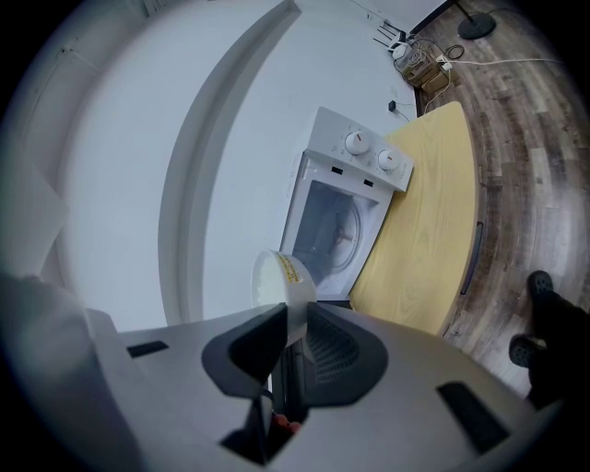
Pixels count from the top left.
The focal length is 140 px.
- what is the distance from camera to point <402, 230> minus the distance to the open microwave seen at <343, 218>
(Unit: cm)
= -18
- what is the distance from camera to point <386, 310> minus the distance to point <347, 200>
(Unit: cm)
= -18
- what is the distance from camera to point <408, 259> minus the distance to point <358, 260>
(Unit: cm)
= -12
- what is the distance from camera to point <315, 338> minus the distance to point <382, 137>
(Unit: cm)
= -12
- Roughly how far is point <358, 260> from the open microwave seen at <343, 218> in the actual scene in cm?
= 16
